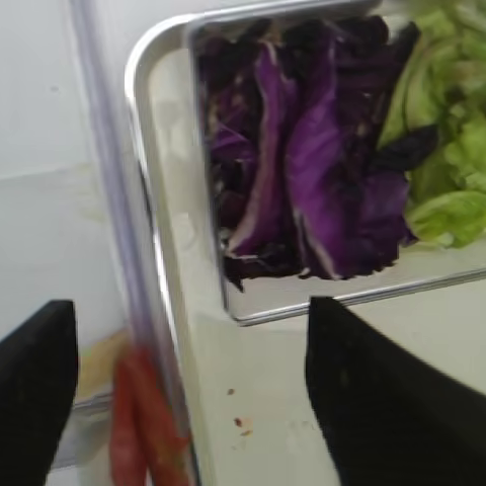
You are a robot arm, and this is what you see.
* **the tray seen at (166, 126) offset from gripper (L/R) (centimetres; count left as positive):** 1.1
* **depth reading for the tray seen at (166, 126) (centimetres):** 24.9
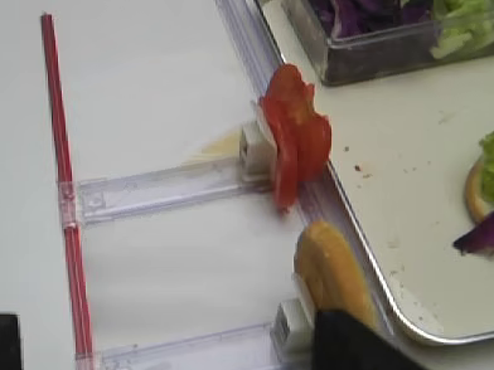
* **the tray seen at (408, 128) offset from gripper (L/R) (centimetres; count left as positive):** -18.6
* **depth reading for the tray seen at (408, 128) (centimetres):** 46.4
